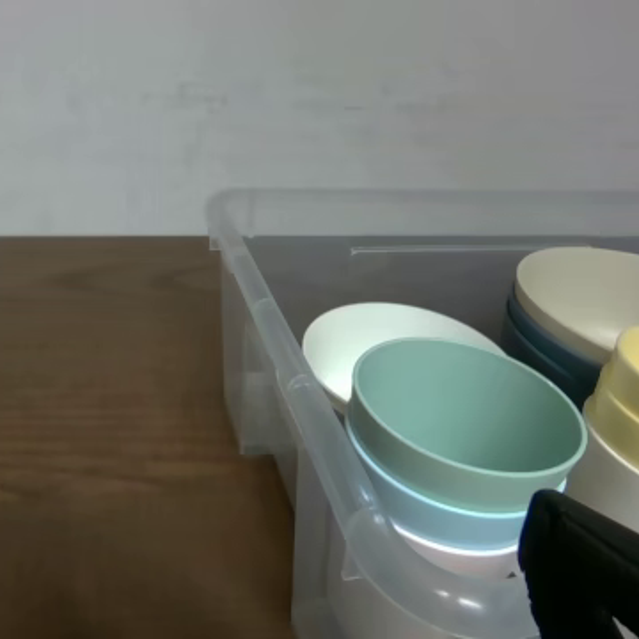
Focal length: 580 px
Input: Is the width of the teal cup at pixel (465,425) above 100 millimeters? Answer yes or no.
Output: no
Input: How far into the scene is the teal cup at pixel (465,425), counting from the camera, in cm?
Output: about 22.9 centimeters
